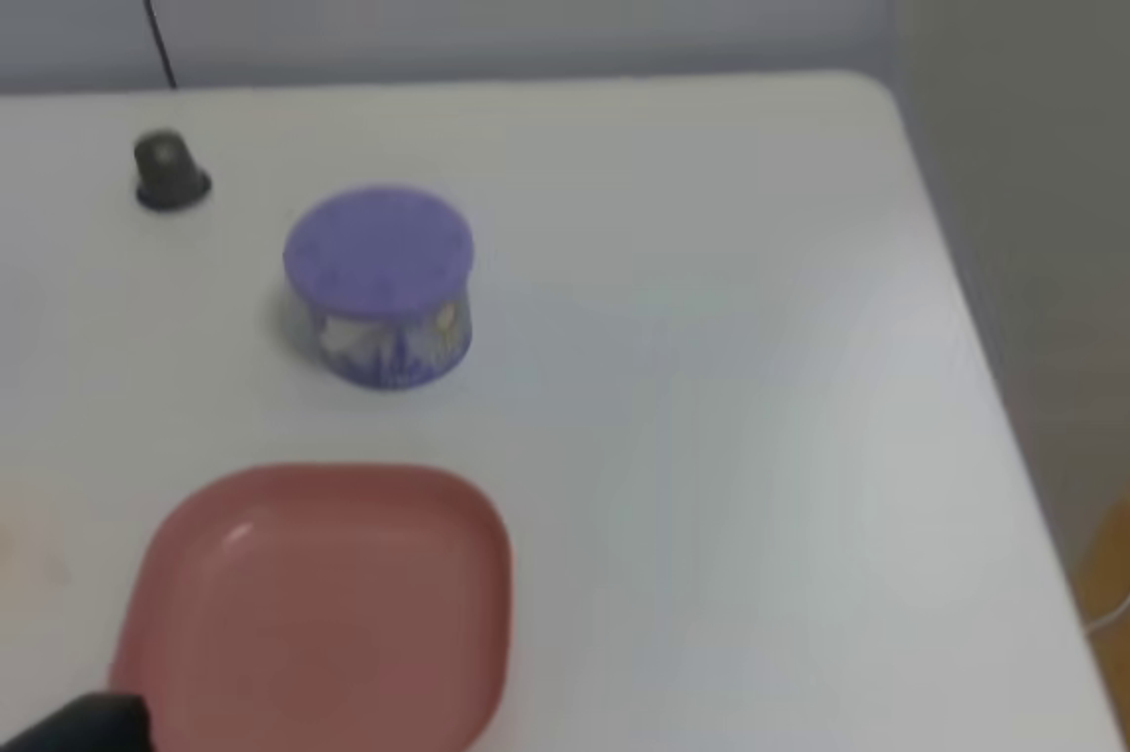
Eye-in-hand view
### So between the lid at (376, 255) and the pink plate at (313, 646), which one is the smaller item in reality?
the lid

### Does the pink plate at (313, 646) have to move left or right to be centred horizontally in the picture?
right

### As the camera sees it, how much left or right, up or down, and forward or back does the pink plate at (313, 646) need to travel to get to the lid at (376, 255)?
right 1.1 cm, up 15.2 cm and forward 5.5 cm

